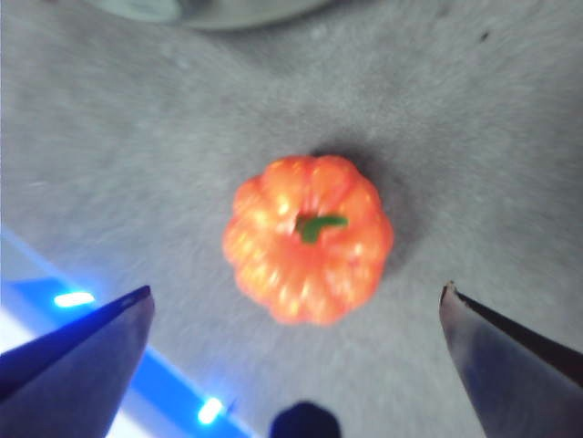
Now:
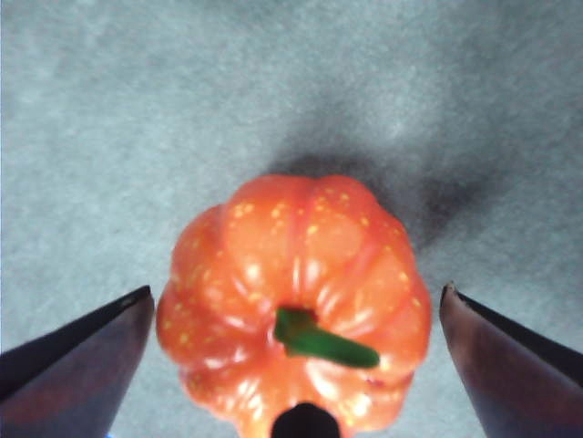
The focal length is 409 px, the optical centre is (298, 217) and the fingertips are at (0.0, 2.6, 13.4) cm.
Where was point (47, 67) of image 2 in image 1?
[155, 104]
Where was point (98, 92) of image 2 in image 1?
[187, 119]
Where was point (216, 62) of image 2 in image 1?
[261, 98]
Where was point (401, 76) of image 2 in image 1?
[373, 102]
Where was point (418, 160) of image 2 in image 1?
[386, 153]
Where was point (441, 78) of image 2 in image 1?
[398, 102]
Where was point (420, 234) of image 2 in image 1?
[392, 200]
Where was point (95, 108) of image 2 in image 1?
[184, 128]
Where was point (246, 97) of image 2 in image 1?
[278, 118]
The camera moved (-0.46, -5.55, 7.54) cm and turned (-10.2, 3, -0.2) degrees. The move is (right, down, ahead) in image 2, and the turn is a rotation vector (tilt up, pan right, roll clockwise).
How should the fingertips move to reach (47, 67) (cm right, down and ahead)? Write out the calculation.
Same point in image 1: (155, 104)
Lens distortion: small
With the camera's turn undone = (155, 104) rotated by (10.2, -3, 0.2) degrees = (120, 17)
Shift in x = 120 - 47 = 73 px
Pixels from centre = 120 - 298 = -178 px
Depth = (focal length · move right - pixels from centre · move ahead) / shift = (409 · (-0.46) - (-178) · 7.54) / 73 = (-188.14 - (-1342.12)) / 73 = 1153.98 / 73 = 15.8 cm
Right of the camera = (x - centre x) · depth / focal length = (47 - 298) · 15.8 / 409 = -9.7 cm
Down from the camera = (y - centre y) · depth / focal length = (67 - 217) · 15.8 / 409 = -5.8 cm
Offset = (right, down, depth) - fingertips = (-9.7, -5.8, 15.8) - (0.0, 2.6, 13.4) = (-9.7, -8.4, 2.4) cm
Is that point where the fingertips would close? no
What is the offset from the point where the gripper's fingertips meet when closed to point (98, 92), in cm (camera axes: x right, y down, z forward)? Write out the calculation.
Same point in image 1: (187, 119)
Lens distortion: small
With the camera's turn undone = (187, 119) rotated by (10.2, -3, 0.2) degrees = (156, 35)
Shift in x = 156 - 98 = 58 px
Pixels from centre = 156 - 298 = -142 px
Depth = (focal length · move right - pixels from centre · move ahead) / shift = (409 · (-0.46) - (-142) · 7.54) / 58 = (-188.14 - (-1070.68)) / 58 = 882.54 / 58 = 15.2 cm
Right of the camera = (x - centre x) · depth / focal length = (98 - 298) · 15.2 / 409 = -7.4 cm
Down from the camera = (y - centre y) · depth / focal length = (92 - 217) · 15.2 / 409 = -4.6 cm
Offset = (right, down, depth) - fingertips = (-7.4, -4.6, 15.2) - (0.0, 2.6, 13.4) = (-7.4, -7.2, 1.8) cm
Is that point where the fingertips would close? no
